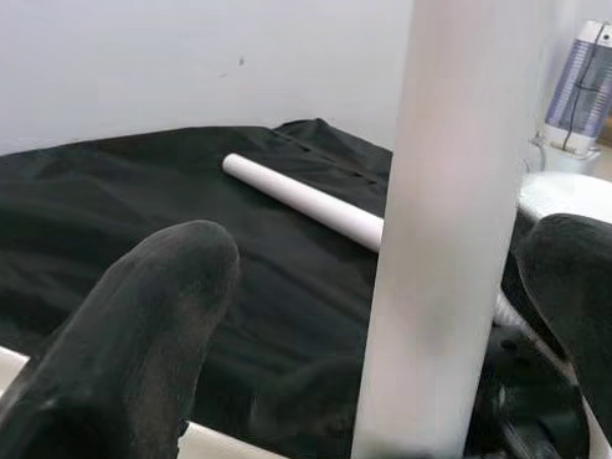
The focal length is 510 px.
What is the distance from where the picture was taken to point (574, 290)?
8.3 cm

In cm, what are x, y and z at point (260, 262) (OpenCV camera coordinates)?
(-3.9, 2.9, 44.6)

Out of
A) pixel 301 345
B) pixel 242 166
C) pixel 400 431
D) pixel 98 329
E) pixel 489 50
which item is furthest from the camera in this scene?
pixel 242 166

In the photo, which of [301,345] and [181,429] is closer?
[181,429]

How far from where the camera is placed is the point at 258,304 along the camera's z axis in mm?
394

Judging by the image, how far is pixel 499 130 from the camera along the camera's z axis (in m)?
0.100

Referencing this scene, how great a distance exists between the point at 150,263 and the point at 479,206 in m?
0.065

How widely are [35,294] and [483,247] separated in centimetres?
35.7

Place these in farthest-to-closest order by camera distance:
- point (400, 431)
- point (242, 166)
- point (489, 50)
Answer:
1. point (242, 166)
2. point (400, 431)
3. point (489, 50)

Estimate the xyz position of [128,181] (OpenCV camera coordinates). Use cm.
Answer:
(-18.6, -5.0, 54.3)

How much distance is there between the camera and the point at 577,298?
0.268 feet

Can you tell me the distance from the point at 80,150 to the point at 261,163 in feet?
0.673

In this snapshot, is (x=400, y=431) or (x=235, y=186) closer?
(x=400, y=431)

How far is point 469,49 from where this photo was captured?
0.304 feet

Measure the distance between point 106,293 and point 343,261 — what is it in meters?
0.403

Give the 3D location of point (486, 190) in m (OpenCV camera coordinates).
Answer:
(0.038, -0.008, 0.102)

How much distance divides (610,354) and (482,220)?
3.7cm

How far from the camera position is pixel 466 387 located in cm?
11.7

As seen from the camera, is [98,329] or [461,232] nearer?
[98,329]

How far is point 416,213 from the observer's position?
0.105m

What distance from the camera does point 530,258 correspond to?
0.311 ft

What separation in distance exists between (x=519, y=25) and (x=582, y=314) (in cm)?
5.4

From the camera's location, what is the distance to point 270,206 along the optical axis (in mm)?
557
